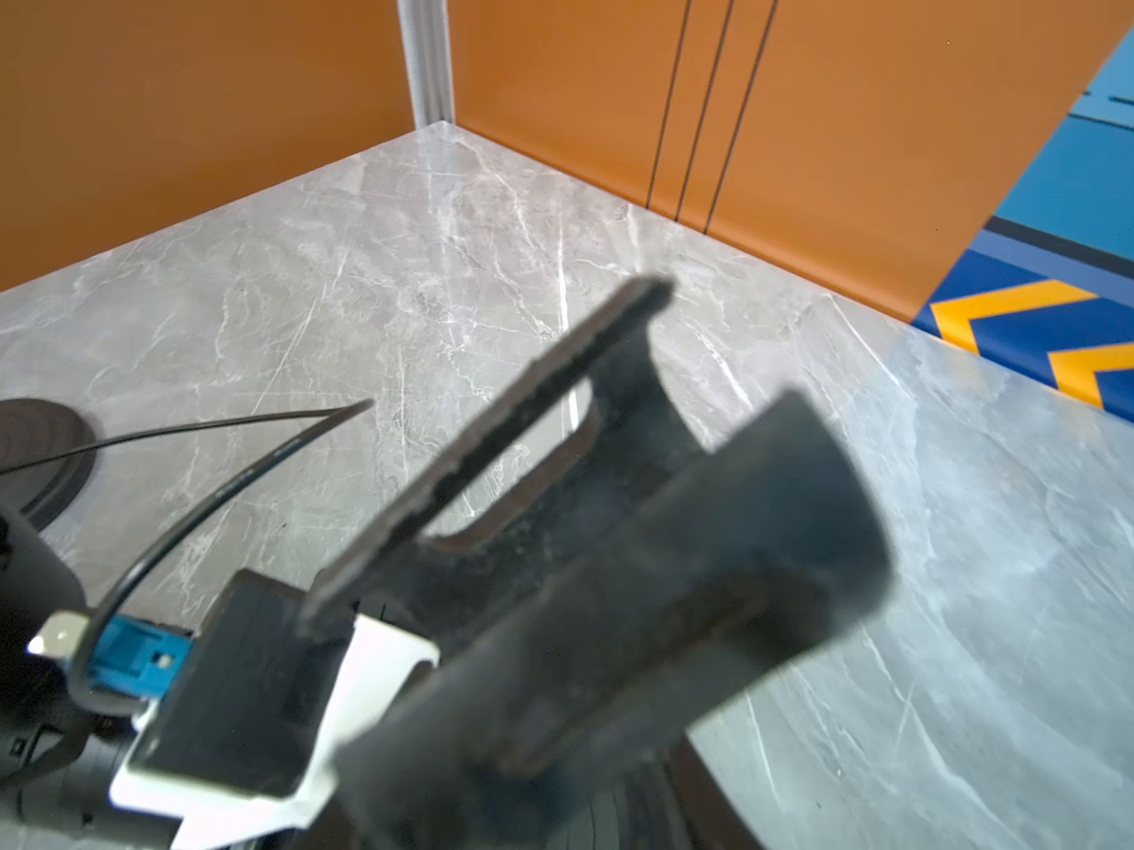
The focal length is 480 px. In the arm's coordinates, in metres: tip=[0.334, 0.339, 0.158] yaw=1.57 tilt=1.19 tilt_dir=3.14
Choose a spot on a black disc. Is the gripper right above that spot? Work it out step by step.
Black disc: at (10, 432)
Where the gripper would land: (525, 786)
Offset right in the image ≈ -0.313 m
Offset up in the image ≈ 0.156 m
Image right, in the arm's axes = (cos(yaw), sin(yaw)) = (cos(1.57), sin(1.57)) = (0.001, 1.000)
Image up, in the arm's axes = (-sin(yaw), cos(yaw)) = (-1.000, 0.001)
Move = offset right × image right + offset up × image up = -0.313 × (0.001, 1.000) + 0.156 × (-1.000, 0.001) = (-0.156, -0.313) m
Goal = tip + move = (0.334, 0.339) + (-0.156, -0.313) = (0.178, 0.026) m
Distance to move = √((-0.156)² + (-0.313)²) = 0.350 m
Lined up (within 0.02 m)? 0.350 ≥ 0.02, so no
